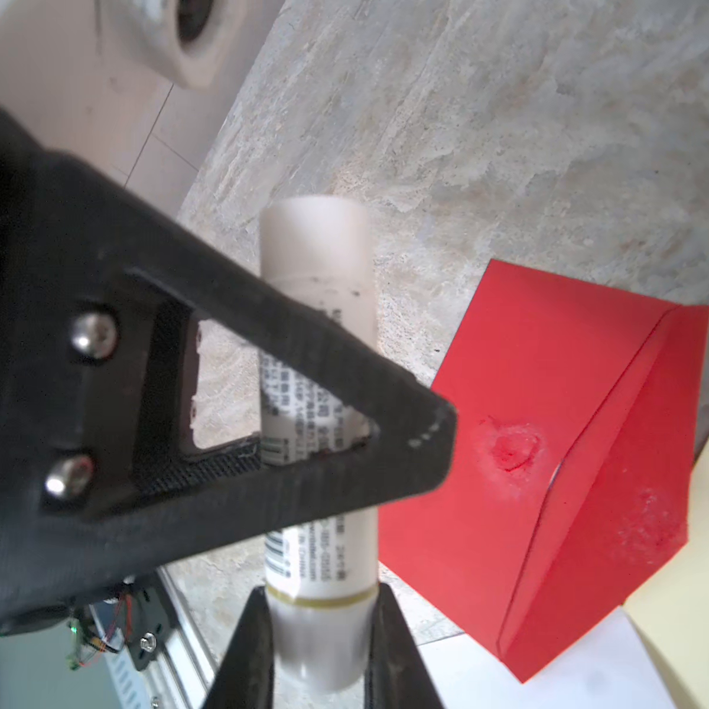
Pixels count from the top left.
Q: How far am I from the white glue stick, measured at the fingertips, in centimeters? Tell me briefly.
A: About 7.7 cm straight-line.
Q: How far am I from the red envelope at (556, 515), measured at the fingertips, in centimeters? Tell me briefly.
A: About 21.0 cm straight-line.
